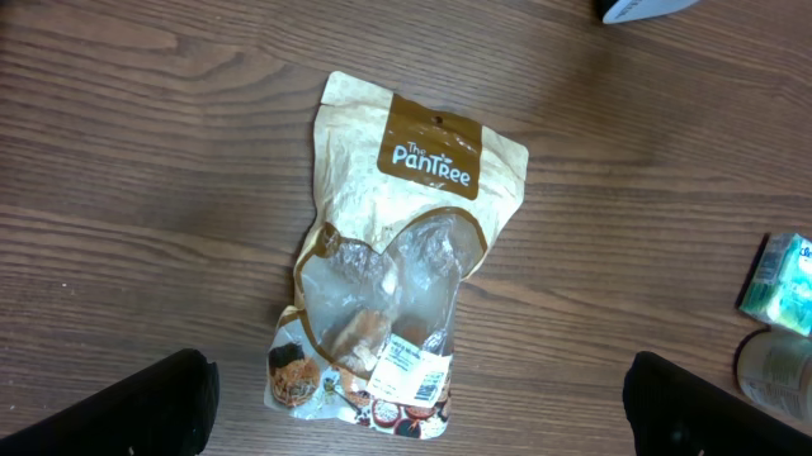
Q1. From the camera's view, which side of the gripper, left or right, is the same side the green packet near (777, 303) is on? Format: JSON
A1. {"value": "right"}

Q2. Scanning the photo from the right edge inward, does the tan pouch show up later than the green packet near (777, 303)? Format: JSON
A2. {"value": "yes"}

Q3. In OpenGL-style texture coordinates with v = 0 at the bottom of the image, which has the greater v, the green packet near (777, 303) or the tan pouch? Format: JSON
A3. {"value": "the tan pouch"}

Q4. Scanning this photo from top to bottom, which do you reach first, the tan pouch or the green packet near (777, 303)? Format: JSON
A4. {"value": "the tan pouch"}

